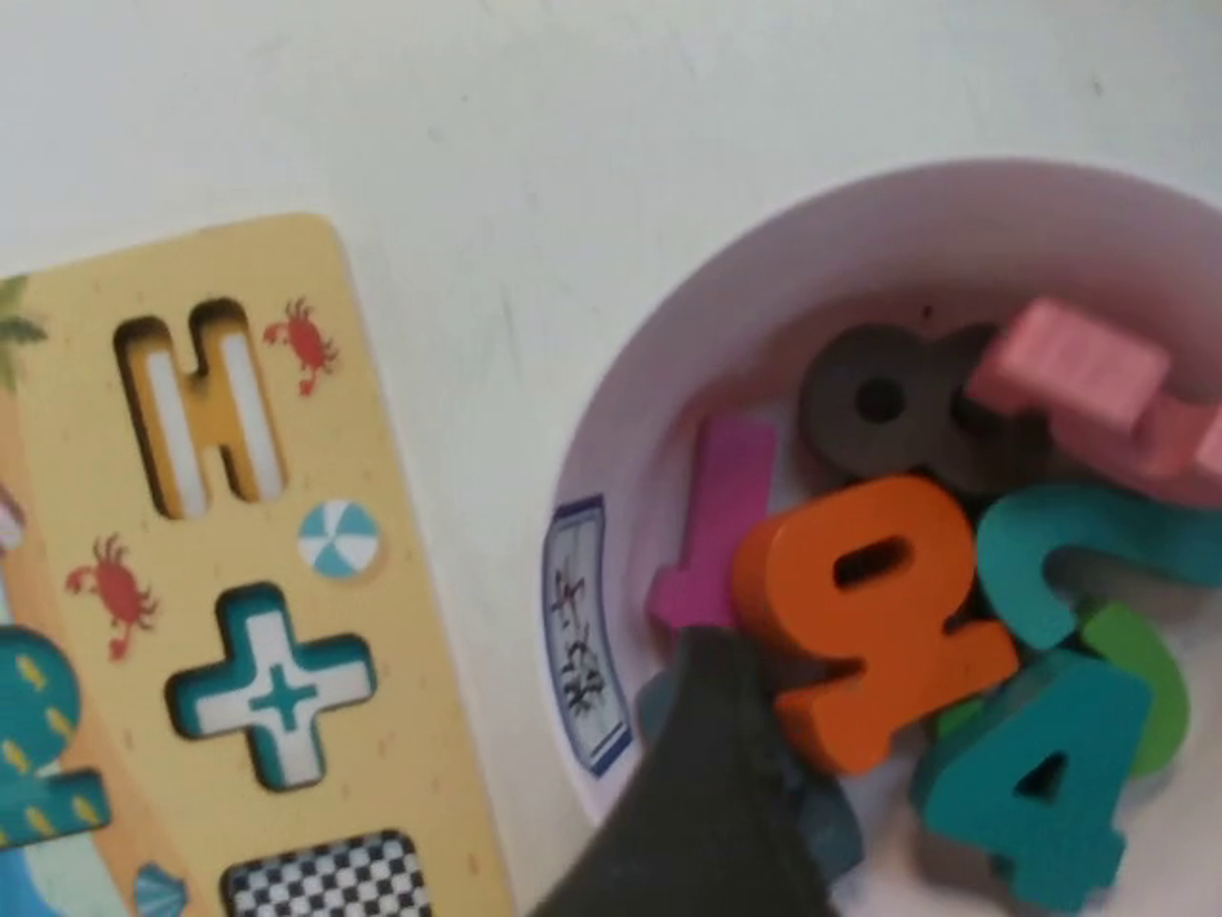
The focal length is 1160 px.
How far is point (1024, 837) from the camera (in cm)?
16.5
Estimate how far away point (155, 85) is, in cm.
19.8
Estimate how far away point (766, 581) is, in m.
0.167
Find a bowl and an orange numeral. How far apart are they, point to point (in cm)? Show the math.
Bowl: pixel (631, 383), depth ≈ 15.9 cm
Orange numeral: pixel (881, 612), depth ≈ 17.0 cm
Offset in the image plane ≈ 4.9 cm
Depth offset = 17.0 - 15.9 = 1.1 cm
Total distance = sqrt(offset in the image plane^2 + depth offset^2) = sqrt(4.9^2 + 1.1^2) = 5.0 cm
